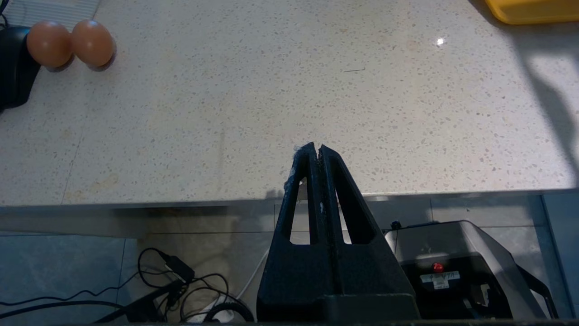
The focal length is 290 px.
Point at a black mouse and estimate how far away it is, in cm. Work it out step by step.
Location: (19, 66)
Edges: (19, 27), (19, 105)
Span in the image = 105 - 27 = 78 px
Actual span ≈ 10.5 cm
Distance = focal length · actual span / span in the image = 290 · 10.5 / 78 = 39.0 cm
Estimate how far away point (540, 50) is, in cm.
34.4
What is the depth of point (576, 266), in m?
1.01
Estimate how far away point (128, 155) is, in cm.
35.1
